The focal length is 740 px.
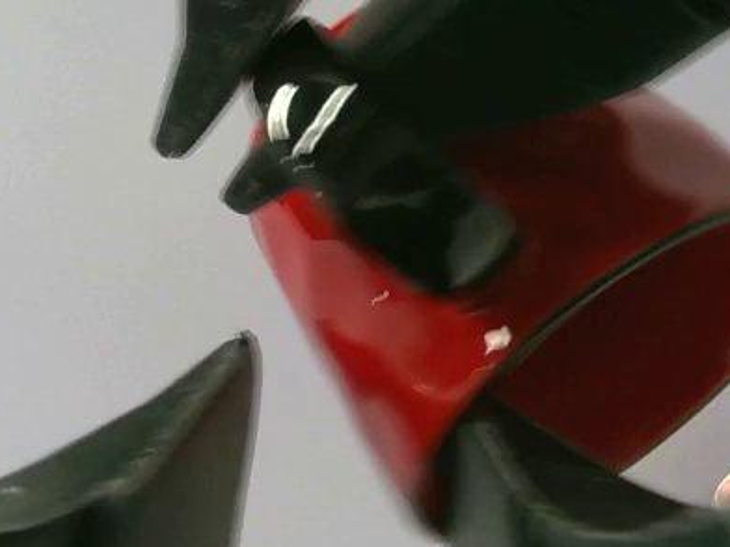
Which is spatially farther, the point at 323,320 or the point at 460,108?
the point at 323,320

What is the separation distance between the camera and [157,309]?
0.556 m

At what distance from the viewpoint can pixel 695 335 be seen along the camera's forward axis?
0.540 ft

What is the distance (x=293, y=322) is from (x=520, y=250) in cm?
50.2

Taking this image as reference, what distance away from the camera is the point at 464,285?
0.101m

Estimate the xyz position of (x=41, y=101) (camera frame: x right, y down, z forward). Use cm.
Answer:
(-24.0, -12.8, 54.1)

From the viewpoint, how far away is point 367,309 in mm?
120

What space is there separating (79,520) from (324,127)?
5.6 centimetres

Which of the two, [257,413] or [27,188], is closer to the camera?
[27,188]

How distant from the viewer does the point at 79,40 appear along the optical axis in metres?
0.538

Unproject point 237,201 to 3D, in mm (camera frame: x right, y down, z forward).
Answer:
(-22, -12, 124)

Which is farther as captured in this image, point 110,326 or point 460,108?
point 110,326

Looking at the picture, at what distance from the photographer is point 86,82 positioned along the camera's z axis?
0.541 metres

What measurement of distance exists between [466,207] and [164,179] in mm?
480

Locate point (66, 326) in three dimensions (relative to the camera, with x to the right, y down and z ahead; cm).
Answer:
(-22.8, 4.0, 55.6)

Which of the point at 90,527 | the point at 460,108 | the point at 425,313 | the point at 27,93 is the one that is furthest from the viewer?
the point at 27,93

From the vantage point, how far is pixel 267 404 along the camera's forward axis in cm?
60.7

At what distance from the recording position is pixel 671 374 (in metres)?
0.169

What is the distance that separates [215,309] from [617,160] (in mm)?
479

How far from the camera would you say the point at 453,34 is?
83 millimetres

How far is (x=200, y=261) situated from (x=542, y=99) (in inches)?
19.23

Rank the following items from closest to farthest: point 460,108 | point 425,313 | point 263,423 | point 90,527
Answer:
point 90,527 < point 460,108 < point 425,313 < point 263,423
